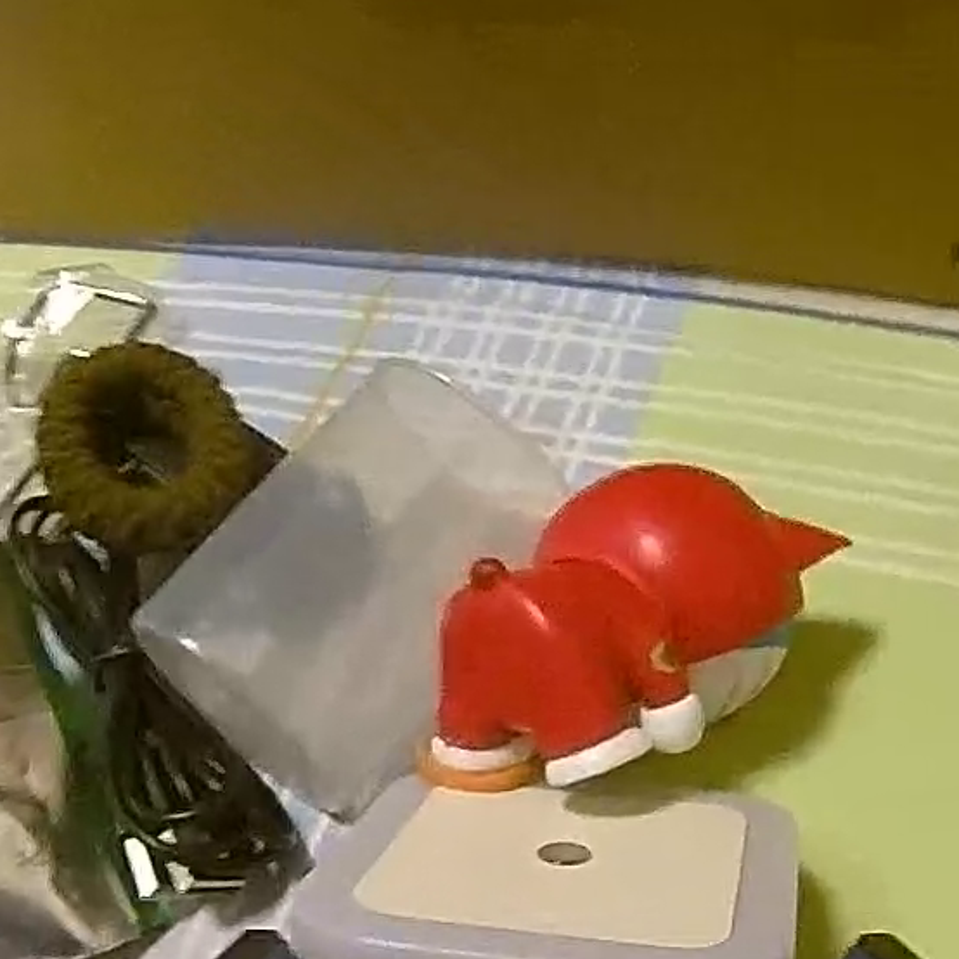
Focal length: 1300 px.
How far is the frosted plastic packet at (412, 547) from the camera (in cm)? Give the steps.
Physical size: about 8.0 cm
Edge pixels: (228, 740), (524, 431)
Apparent size = sqrt((524 - 228)^2 + (740 - 431)^2) = 428 px
Depth = focal length * physical size / apparent size = 1300 * 8.0 / 428 = 24.3 cm
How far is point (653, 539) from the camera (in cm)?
20.4
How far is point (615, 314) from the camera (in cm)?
30.5
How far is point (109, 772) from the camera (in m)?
0.221
